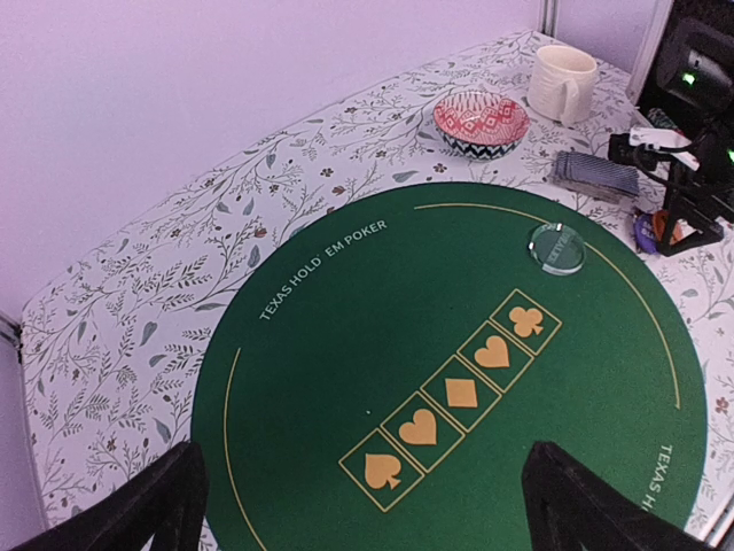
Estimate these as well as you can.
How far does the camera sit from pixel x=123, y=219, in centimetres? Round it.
Close to 49 centimetres.

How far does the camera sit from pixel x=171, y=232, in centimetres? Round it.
Close to 47 centimetres.

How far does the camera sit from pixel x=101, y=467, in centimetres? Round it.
Close to 30 centimetres.

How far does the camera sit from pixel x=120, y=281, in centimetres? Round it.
Close to 44 centimetres.

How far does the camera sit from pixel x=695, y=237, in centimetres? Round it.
Close to 29 centimetres.

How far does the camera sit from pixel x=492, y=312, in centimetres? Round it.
Close to 34 centimetres.

